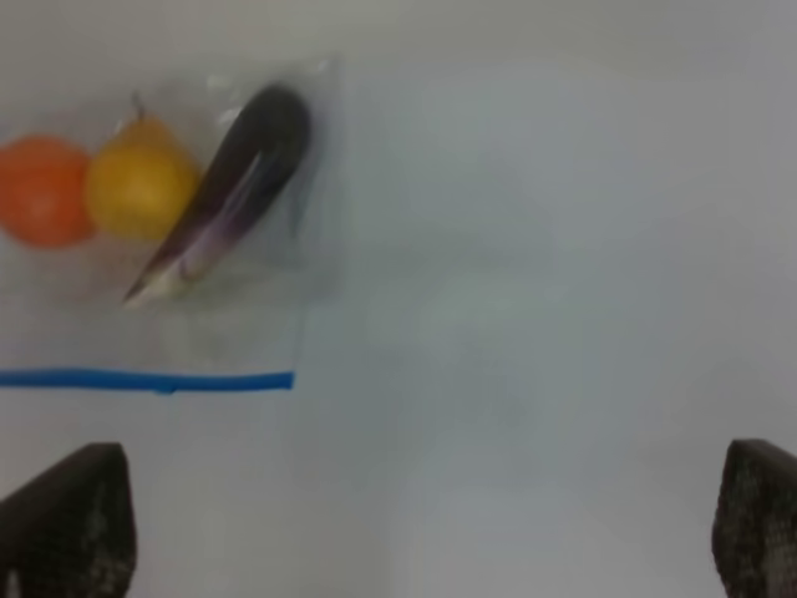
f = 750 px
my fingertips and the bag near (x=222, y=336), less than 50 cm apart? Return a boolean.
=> True
